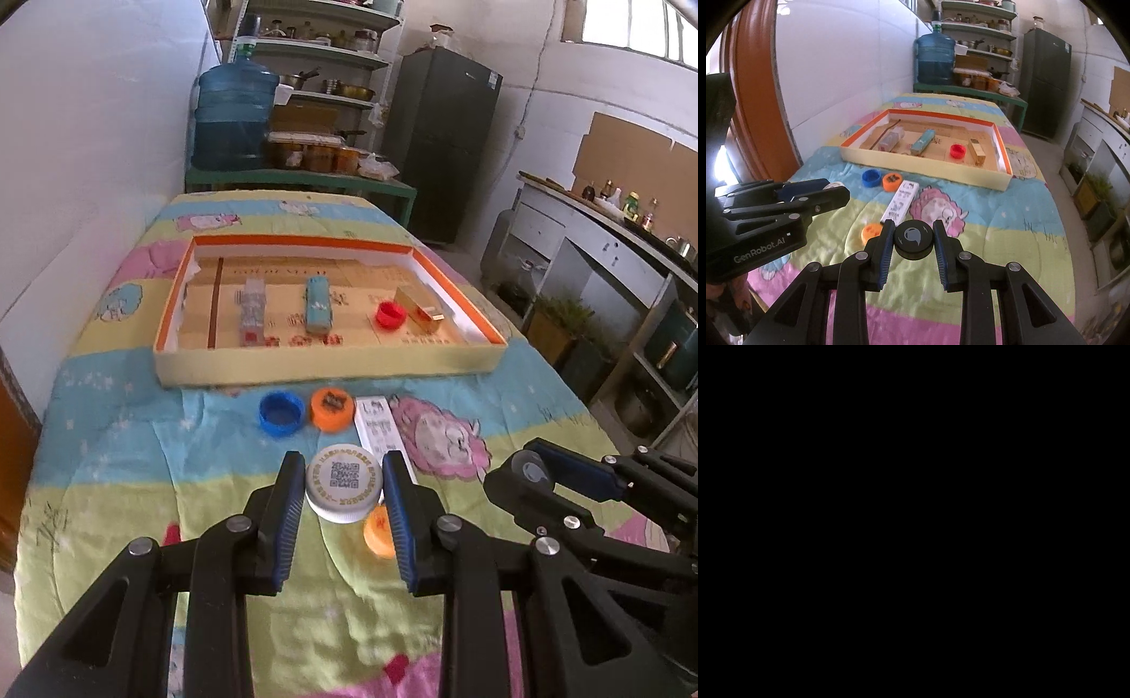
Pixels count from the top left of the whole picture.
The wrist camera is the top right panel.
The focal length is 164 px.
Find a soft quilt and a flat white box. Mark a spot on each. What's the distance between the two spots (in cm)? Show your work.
Soft quilt: pixel (997, 225), depth: about 18.8 cm
Flat white box: pixel (900, 203), depth: about 20.5 cm
Difference in the image plane: about 12.9 cm
Depth difference = 20.5 - 18.8 = 1.7 cm
Total distance = sqrt(difference in the image plane^2 + depth difference^2) = sqrt(12.9^2 + 1.7^2) = 13.0 cm
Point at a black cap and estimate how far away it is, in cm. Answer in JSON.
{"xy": [913, 238], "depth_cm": 10.8}
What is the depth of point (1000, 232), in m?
0.18
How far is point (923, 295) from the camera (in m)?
0.13
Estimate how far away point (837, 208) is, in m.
0.13
